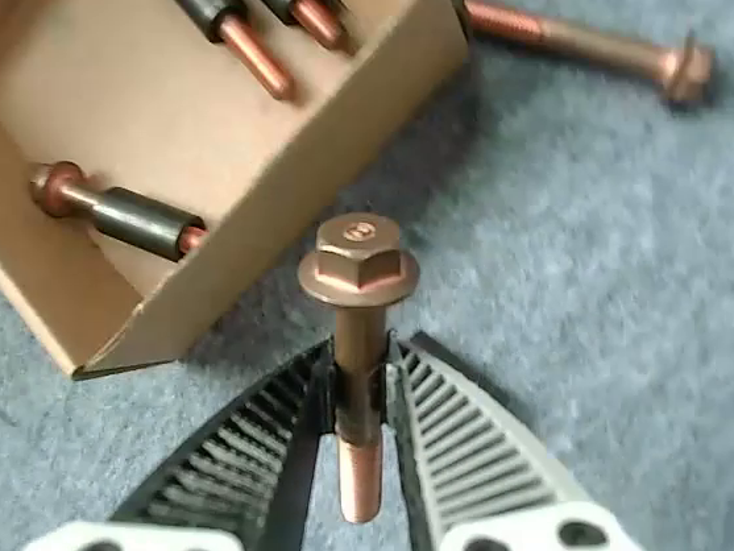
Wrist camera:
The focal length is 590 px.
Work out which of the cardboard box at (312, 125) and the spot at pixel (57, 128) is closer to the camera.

cardboard box at (312, 125)

